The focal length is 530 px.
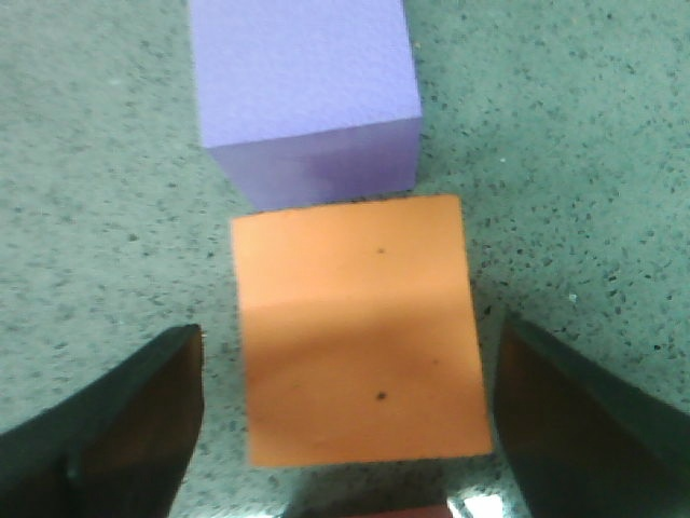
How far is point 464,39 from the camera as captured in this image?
210mm

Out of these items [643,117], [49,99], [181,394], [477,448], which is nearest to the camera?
[181,394]

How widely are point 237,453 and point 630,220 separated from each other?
15.8cm

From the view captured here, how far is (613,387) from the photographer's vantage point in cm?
8.2

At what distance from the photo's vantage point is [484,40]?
0.209 metres

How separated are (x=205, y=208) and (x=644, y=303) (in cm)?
16.0

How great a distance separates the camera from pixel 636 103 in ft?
0.650

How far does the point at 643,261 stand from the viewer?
7.25 inches

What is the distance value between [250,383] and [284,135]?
0.211ft

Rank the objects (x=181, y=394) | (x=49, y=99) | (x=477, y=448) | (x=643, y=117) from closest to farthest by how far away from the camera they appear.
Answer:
(x=181, y=394) < (x=477, y=448) < (x=643, y=117) < (x=49, y=99)

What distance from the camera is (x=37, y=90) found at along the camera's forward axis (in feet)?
0.726

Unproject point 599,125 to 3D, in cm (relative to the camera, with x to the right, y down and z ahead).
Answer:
(9.4, -4.0, 19.7)

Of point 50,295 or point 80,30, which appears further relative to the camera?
point 80,30

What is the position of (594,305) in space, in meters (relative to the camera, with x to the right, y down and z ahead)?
(0.085, 0.024, 0.182)

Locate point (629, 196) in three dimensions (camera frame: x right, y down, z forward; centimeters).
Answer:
(10.1, -1.4, 19.0)

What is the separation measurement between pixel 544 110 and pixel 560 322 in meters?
0.079

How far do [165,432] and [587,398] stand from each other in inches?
2.73

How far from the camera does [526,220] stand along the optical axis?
19.1cm

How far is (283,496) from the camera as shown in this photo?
0.571 ft

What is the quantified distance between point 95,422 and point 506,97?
0.179 metres

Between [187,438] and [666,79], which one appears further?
[666,79]

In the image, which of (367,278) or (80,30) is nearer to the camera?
(367,278)

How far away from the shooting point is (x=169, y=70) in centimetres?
21.8
